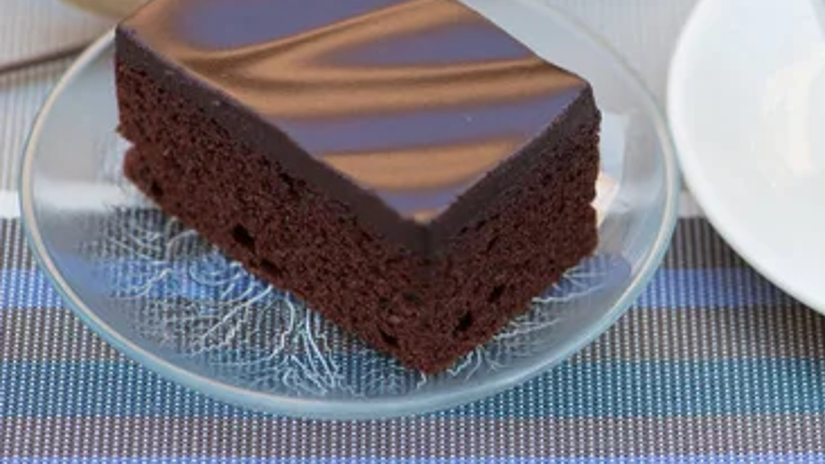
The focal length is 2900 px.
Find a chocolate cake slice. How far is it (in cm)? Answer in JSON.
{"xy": [361, 138], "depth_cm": 50.3}
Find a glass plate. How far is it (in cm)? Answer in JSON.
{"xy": [273, 325], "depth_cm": 52.2}
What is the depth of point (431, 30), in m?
0.525
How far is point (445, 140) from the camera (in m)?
0.504
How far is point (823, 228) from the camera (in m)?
0.538
